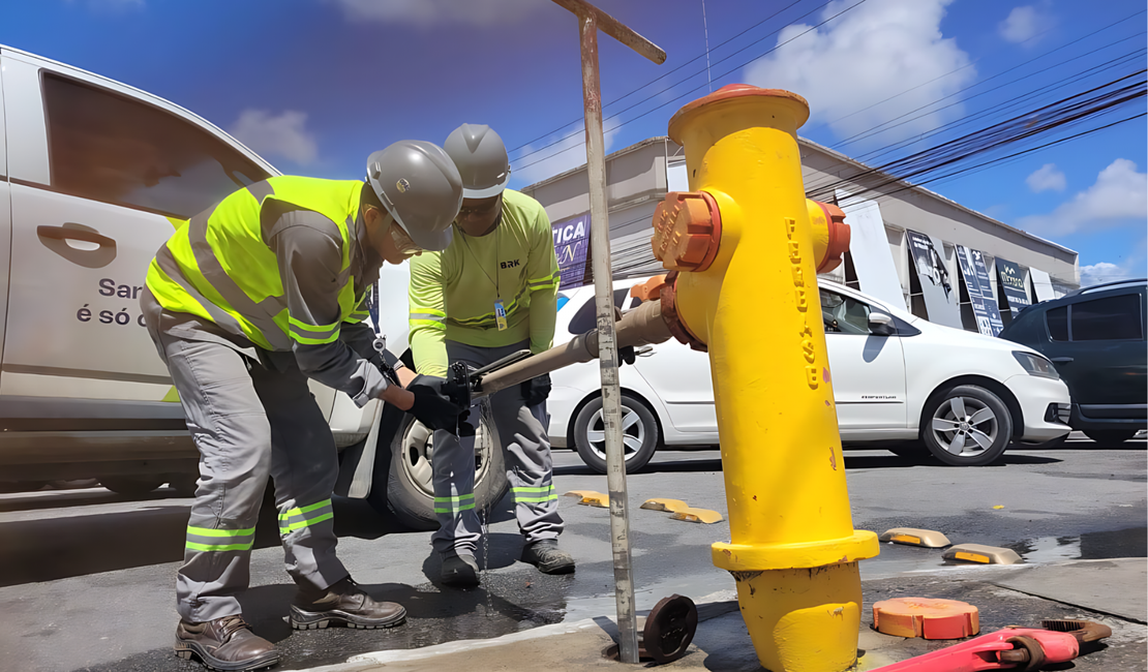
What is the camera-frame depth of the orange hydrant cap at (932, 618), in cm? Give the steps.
Opposite edges: (873, 615), (979, 621)
True span parallel to the image plane ~ 24.3 cm
Apparent span = sqrt((979 - 873)**2 + (621 - 615)**2) = 106 px
Focal length ~ 750 px
Depth = focal length * true span / apparent span = 750 * 24.3 / 106 = 171.9 cm
